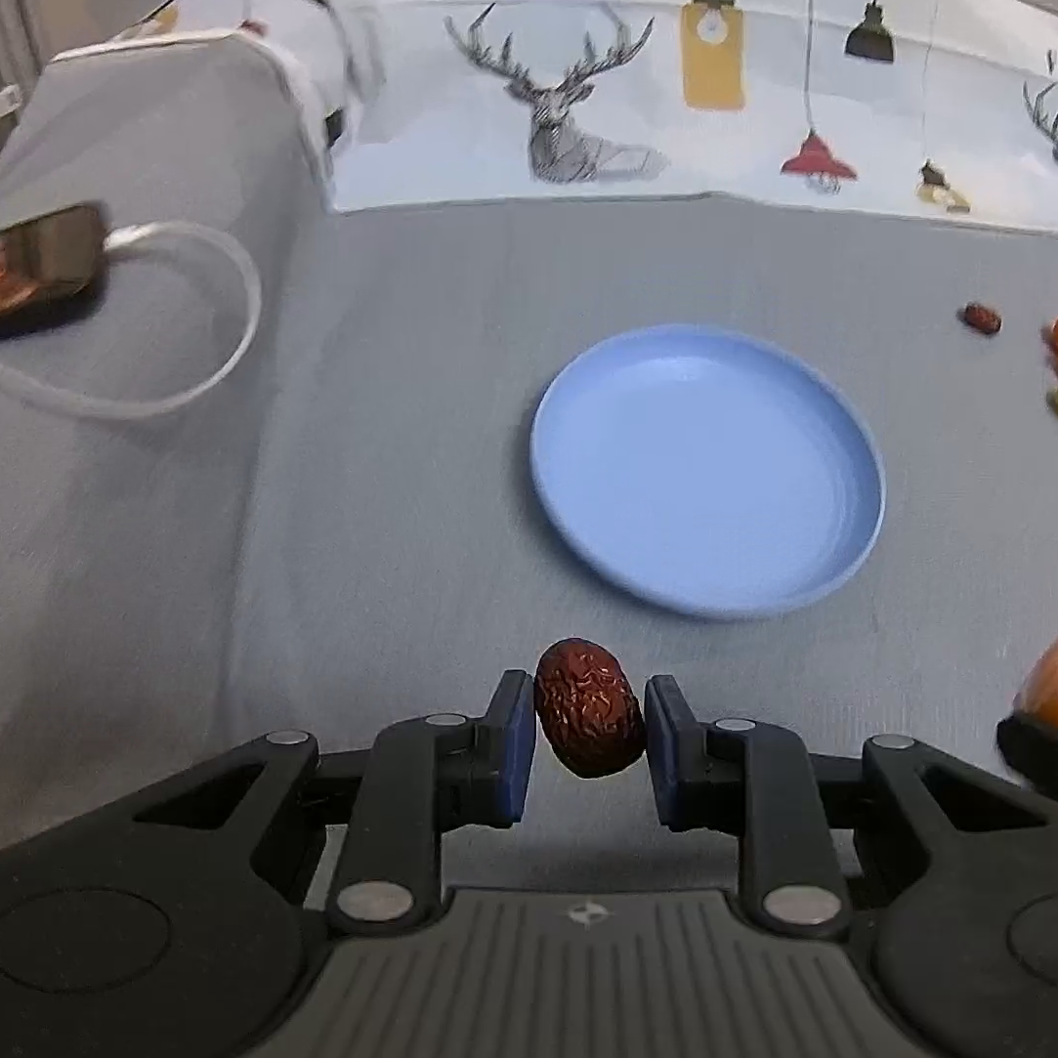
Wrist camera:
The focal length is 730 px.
If the camera pans right, does the plate at (x=708, y=469) leave the frame later or earlier than whatever is at the centre right now?
=> later
Would panning the wrist camera slightly right bring the plate at (x=708, y=469) nearer the image centre?
=> yes
